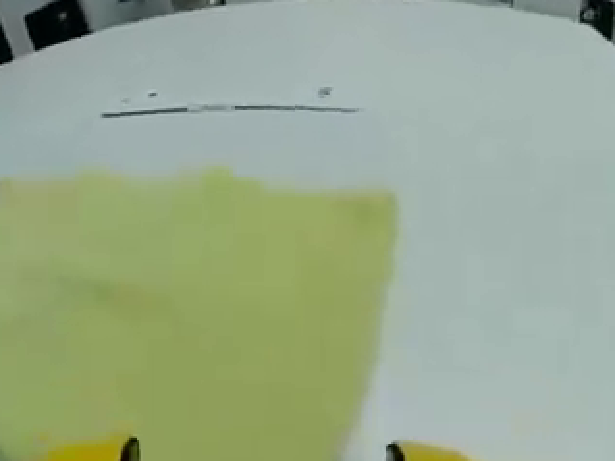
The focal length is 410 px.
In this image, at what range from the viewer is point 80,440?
5.50 inches

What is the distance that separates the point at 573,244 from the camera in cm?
20.4

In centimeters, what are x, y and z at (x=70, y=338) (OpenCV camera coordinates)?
(-12.3, 5.6, 18.2)

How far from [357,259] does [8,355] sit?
201 mm

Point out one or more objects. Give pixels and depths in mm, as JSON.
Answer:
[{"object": "template", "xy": [176, 301], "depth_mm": 196}]

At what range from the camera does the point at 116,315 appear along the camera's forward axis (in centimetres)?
19.2

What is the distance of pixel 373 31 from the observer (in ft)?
1.81

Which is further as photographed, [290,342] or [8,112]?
[8,112]

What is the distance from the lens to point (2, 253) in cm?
24.0

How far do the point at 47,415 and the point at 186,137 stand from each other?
0.26m

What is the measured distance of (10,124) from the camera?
48.7 cm

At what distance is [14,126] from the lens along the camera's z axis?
1.558ft

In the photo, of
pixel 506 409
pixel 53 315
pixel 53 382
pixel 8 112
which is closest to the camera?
pixel 506 409

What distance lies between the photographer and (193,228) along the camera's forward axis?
238 millimetres

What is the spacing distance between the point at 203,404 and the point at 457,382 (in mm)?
106

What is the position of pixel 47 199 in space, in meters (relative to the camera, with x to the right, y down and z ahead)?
(-0.212, -0.029, 0.286)

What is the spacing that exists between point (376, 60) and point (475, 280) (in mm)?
338

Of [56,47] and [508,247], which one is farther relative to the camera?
[56,47]
